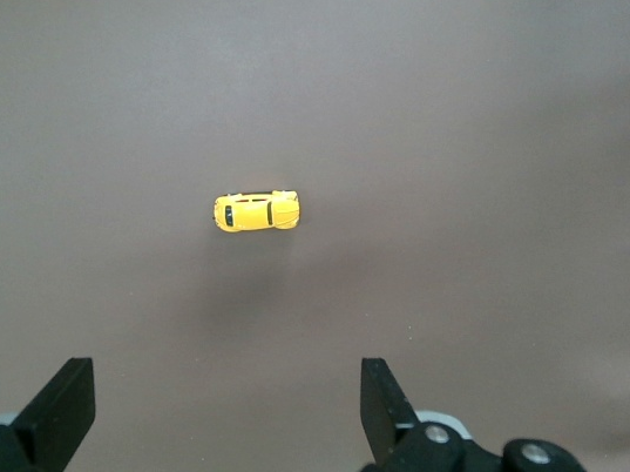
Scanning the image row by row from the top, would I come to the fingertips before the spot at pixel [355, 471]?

yes

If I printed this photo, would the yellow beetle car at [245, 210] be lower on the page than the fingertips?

no

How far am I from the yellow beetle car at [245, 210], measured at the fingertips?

38.7 centimeters

